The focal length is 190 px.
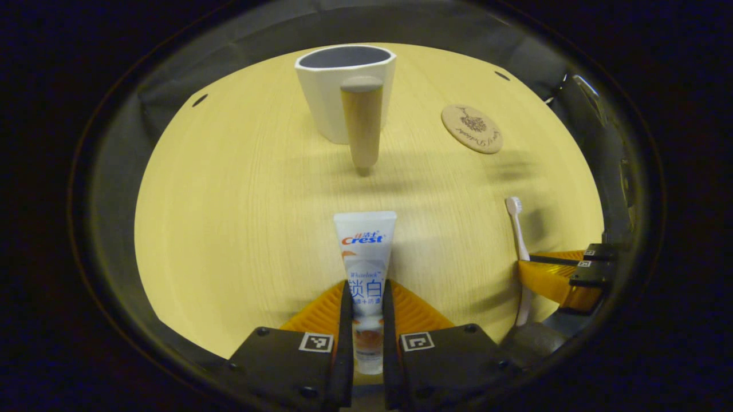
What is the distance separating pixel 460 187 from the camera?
0.538ft

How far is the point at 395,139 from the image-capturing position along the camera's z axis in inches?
7.04

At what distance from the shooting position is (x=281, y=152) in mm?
176

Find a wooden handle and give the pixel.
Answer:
(362, 123)

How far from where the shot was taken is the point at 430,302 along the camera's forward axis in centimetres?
13.6

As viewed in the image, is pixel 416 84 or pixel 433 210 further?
pixel 416 84

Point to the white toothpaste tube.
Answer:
[365,252]

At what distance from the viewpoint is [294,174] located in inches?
6.63

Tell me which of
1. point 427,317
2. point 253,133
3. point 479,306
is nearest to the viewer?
point 427,317

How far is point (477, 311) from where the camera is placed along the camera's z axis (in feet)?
0.429

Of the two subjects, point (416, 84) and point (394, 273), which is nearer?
point (394, 273)

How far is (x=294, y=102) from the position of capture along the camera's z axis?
201 mm

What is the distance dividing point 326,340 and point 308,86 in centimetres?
17.4

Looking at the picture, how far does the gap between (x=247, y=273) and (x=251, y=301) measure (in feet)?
0.109

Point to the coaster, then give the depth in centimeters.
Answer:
(472, 128), 18.3 centimeters

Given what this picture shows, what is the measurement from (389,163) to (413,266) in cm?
11.0

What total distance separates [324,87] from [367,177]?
9.8cm

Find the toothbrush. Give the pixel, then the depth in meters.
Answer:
(515, 207), 0.147 meters

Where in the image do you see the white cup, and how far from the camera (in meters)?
[328, 86], 0.096 meters

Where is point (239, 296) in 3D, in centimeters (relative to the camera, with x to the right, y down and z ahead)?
(-12.8, 9.9, 13.4)

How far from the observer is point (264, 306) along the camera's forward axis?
0.435 ft

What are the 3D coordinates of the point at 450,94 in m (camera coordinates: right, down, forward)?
(0.132, -0.205, 0.207)

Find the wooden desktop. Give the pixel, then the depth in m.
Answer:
(228,188), 0.165 m
